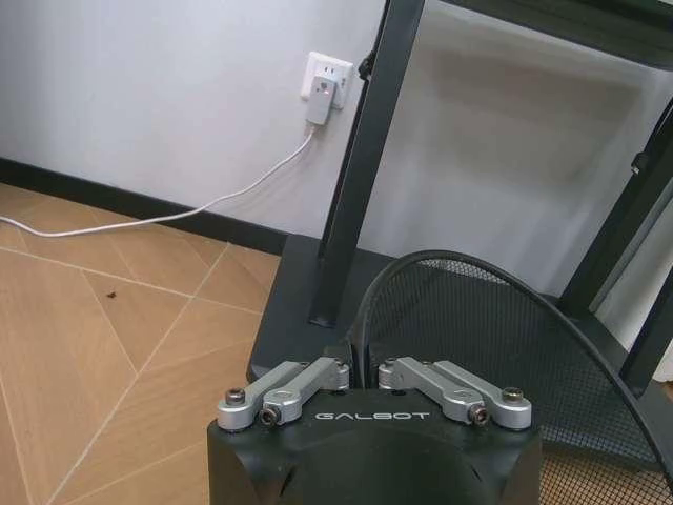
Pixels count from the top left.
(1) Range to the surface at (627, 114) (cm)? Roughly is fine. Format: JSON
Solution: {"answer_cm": 79}
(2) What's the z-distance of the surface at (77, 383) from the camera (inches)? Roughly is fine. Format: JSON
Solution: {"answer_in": 21}
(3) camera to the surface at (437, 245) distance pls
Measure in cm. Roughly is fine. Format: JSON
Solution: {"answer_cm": 95}
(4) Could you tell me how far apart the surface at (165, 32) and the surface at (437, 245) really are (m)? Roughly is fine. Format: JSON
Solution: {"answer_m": 0.71}
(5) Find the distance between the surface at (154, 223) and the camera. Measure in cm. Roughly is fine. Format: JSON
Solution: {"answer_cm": 95}
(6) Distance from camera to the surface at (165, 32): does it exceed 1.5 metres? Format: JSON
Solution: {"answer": false}
